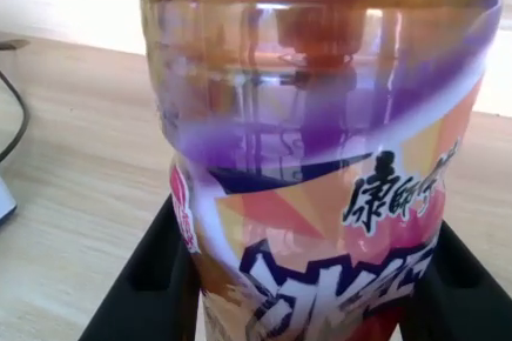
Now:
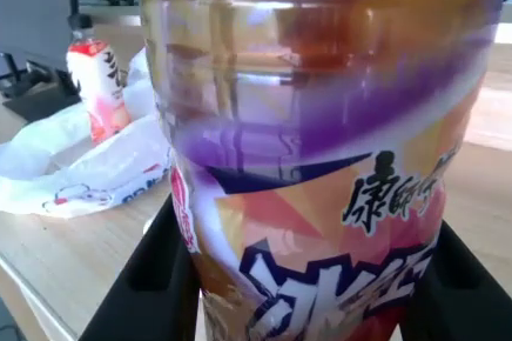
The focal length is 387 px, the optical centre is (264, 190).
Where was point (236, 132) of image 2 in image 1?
moved
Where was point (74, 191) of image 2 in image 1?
out of view
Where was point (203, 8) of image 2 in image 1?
moved
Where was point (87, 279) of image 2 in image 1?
out of view
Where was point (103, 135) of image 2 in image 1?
out of view
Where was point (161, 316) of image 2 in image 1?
on the gripper
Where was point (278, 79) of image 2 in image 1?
moved
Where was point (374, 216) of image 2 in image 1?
on the gripper
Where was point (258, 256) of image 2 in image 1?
on the gripper
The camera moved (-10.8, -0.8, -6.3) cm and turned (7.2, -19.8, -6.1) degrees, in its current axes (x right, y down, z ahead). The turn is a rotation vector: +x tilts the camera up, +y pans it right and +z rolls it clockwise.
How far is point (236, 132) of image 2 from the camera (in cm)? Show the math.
Match in image 1: it moved, so can't triangulate
Depth ≈ 6.1 cm
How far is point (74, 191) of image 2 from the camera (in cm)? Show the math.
Match in image 1: out of view, so can't triangulate
Depth ≈ 45.0 cm
